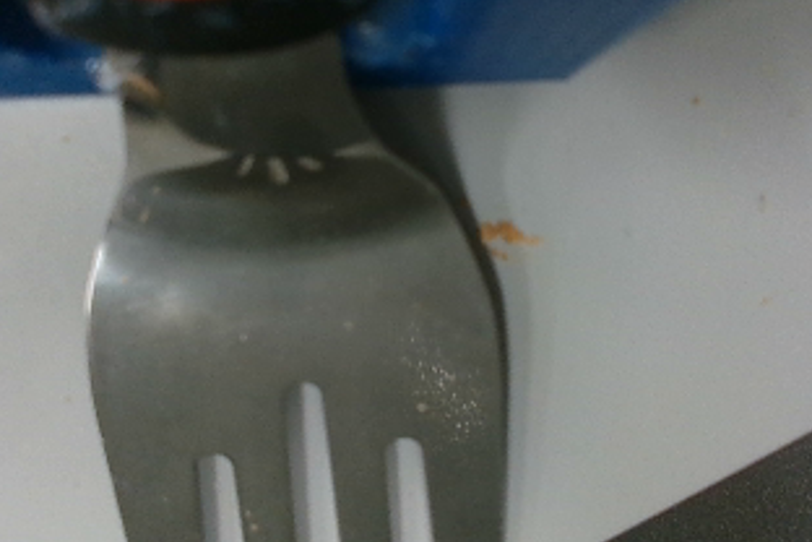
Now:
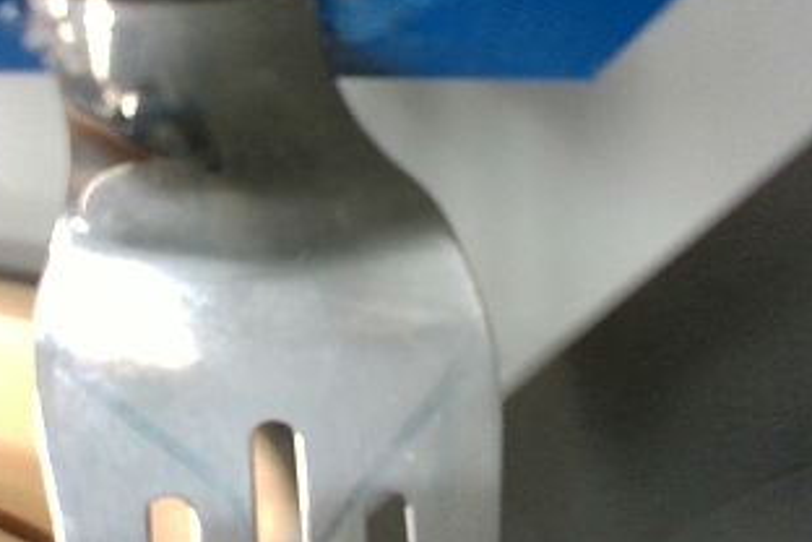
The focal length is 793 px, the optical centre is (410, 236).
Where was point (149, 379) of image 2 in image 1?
moved
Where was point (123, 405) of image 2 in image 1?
moved
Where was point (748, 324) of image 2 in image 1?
out of view
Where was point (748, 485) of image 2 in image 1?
out of view
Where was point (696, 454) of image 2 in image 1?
out of view
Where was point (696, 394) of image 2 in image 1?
out of view
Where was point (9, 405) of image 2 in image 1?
out of view
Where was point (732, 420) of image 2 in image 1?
out of view
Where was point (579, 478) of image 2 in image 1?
out of view
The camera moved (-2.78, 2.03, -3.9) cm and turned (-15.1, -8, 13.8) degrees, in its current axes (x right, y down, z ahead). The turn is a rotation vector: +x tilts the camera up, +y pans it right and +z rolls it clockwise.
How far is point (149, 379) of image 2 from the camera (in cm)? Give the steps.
Same point in image 1: it moved, so can't triangulate
Estimated depth ≈ 7.7 cm
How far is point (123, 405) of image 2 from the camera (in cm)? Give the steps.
Same point in image 1: it moved, so can't triangulate
Estimated depth ≈ 7.7 cm
